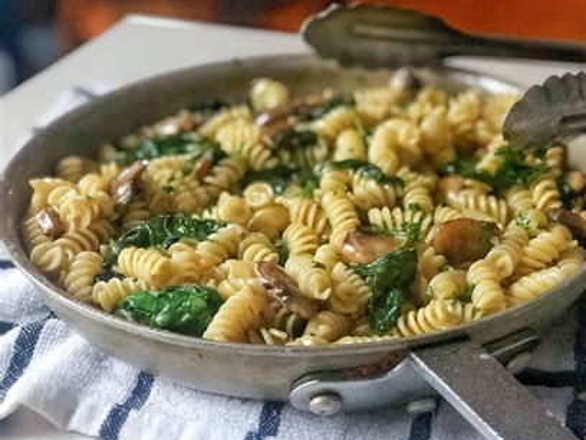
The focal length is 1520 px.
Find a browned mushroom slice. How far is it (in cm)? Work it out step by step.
Location: (285, 289)
Edge pixels: (254, 262), (313, 315)
Size in the image = sqrt((313 - 254)^2 + (315 - 262)^2) = 79 px
Actual size ≈ 3.5 cm
Depth = focal length * actual size / size in the image = 1520 * 3.5 / 79 = 67.3 cm
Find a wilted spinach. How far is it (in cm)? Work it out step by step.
Location: (157, 236)
Edge pixels: (95, 278), (217, 220)
Size in the image = sqrt((217 - 95)^2 + (278 - 220)^2) = 135 px
Actual size ≈ 6.5 cm
Depth = focal length * actual size / size in the image = 1520 * 6.5 / 135 = 73.2 cm
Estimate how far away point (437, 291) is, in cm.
67.2
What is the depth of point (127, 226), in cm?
74.3
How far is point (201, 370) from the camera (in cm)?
63.4
